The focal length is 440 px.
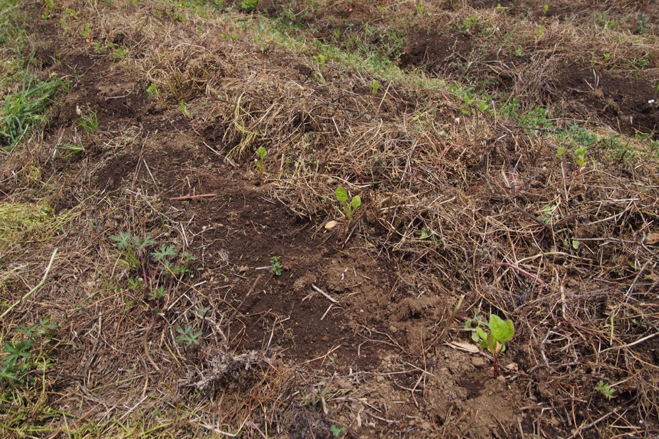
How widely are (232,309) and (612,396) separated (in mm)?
1661

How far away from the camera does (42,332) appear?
211cm

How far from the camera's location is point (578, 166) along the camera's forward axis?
8.64ft

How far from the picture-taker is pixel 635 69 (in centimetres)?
394

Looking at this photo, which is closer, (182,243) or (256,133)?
(182,243)

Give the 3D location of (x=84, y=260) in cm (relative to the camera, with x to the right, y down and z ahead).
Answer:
(-135, 23, 242)

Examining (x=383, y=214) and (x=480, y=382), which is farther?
(x=383, y=214)

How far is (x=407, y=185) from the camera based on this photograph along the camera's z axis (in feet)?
8.33

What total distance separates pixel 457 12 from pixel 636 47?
67.4 inches

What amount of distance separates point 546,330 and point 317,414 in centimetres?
111

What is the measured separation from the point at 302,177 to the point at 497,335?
1.35 metres

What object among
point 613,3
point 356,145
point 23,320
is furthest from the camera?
point 613,3

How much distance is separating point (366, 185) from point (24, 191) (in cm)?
225

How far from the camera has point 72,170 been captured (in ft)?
9.52

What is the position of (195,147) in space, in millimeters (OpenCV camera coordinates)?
(-855, -458, 2814)

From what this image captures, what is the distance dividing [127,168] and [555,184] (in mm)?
2538

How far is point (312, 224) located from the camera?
94.7 inches

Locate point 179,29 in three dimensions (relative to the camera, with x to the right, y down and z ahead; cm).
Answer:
(-133, -168, 390)

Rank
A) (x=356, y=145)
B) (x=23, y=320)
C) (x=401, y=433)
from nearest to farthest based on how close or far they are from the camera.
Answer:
(x=401, y=433), (x=23, y=320), (x=356, y=145)

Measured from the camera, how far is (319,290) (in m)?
2.15

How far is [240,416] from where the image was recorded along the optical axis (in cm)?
181

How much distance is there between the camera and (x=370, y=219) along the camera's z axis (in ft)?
7.80

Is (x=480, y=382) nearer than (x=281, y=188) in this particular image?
Yes
